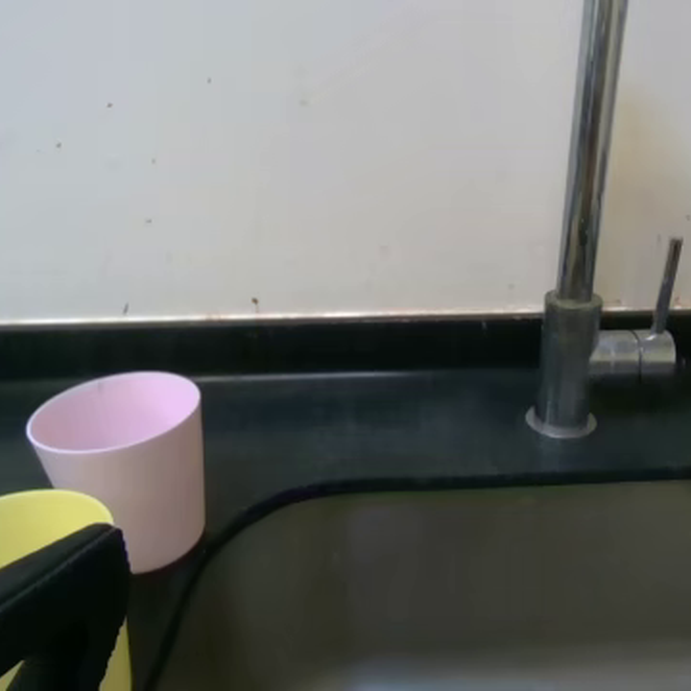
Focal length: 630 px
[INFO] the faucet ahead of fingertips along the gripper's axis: 30.0 cm.
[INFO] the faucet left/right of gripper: Right.
